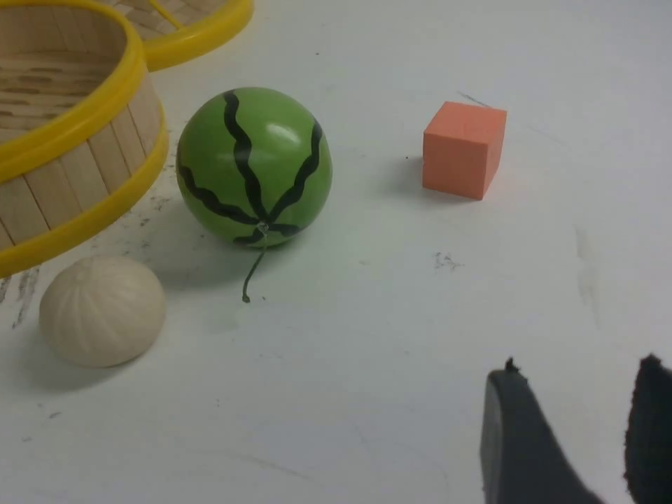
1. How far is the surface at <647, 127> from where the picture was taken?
14.5 inches.
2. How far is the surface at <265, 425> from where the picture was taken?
9.7 inches.
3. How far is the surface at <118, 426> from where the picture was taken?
9.9 inches.
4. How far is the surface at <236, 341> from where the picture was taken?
11.0 inches.
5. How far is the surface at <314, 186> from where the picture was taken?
11.5 inches.
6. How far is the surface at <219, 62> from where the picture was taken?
18.9 inches.
